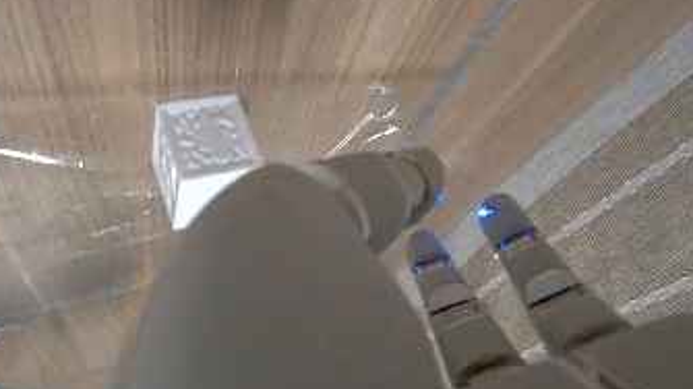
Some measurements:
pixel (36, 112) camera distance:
9.2 in.
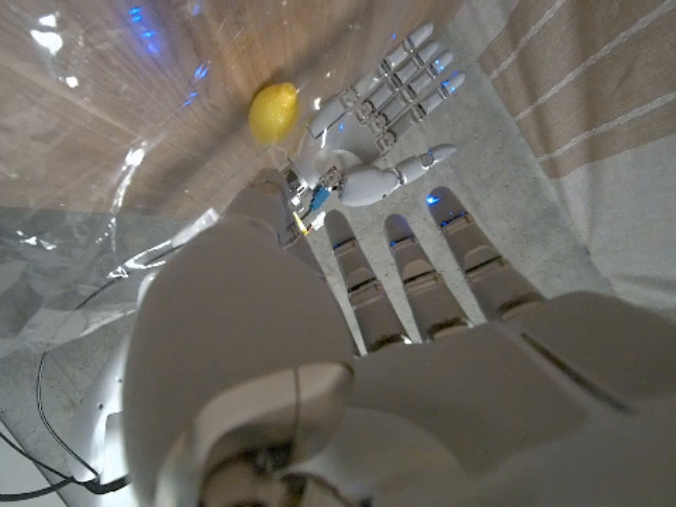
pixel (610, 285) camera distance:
32.7 in.
